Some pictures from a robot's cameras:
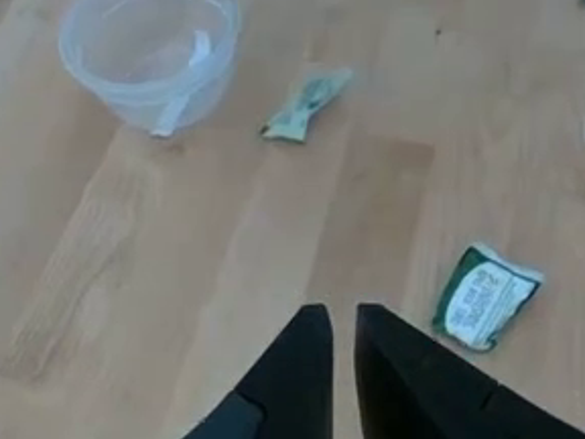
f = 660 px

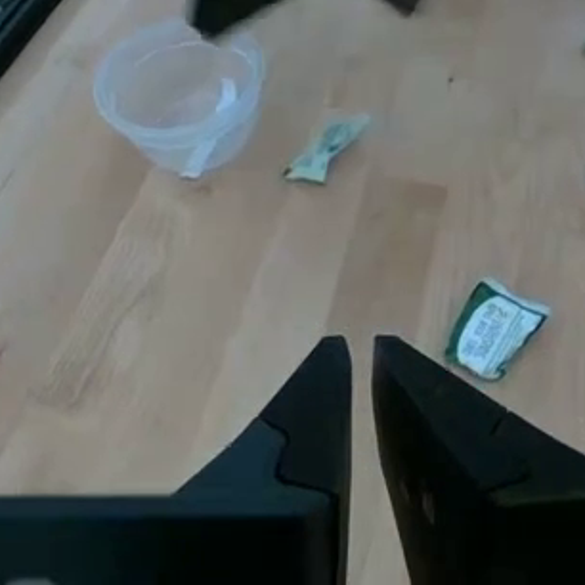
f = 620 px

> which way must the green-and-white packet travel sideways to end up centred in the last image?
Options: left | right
left
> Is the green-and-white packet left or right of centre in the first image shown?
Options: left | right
right
